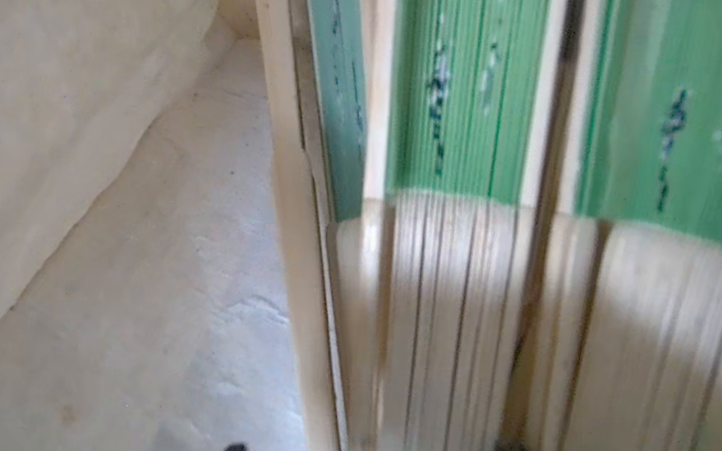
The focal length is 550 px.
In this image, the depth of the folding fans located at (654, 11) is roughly 68 mm.
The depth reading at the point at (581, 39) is 73 mm.
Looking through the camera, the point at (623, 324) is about 81 mm away.
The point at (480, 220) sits 85 mm from the camera.
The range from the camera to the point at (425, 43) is 81 mm.
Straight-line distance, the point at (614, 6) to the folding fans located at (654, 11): 5 mm.
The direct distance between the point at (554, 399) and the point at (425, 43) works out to 56 mm.
